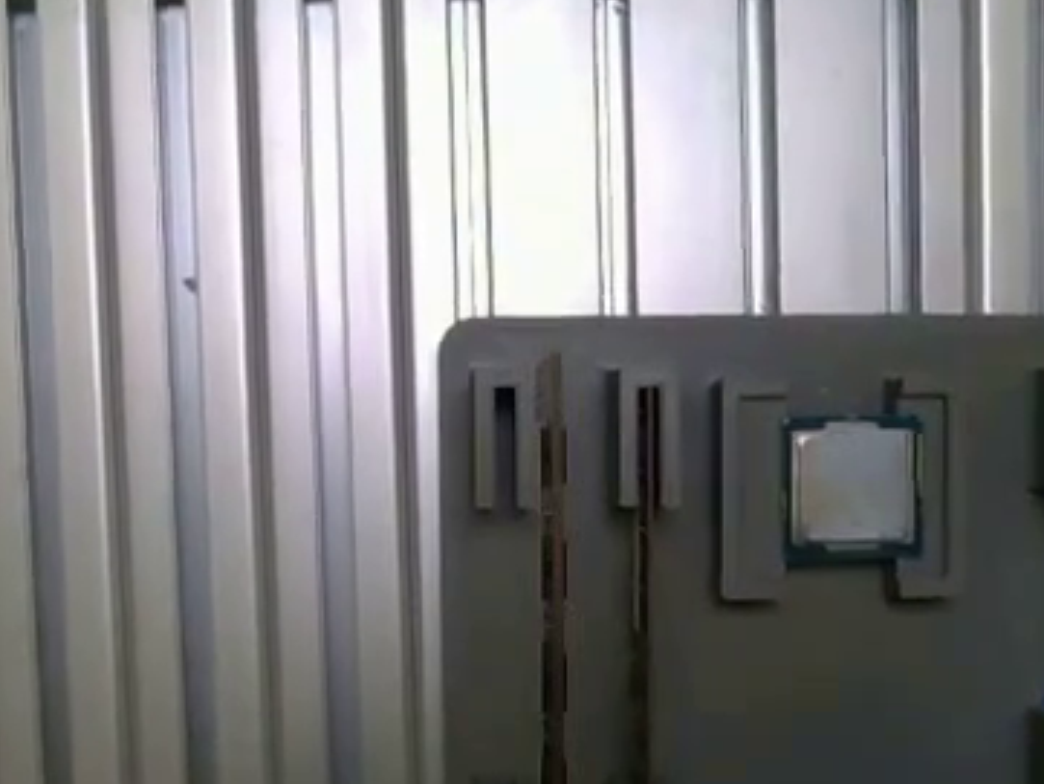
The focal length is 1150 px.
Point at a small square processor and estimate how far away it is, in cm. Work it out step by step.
Location: (851, 467)
Edge pixels: (853, 418), (853, 559)
Size in the image = 559 - 418 = 141 px
Actual size: about 3.7 cm
Depth = focal length * actual size / size in the image = 1150 * 3.7 / 141 = 30.2 cm
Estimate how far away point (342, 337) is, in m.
0.307
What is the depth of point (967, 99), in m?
0.307
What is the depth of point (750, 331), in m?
0.303
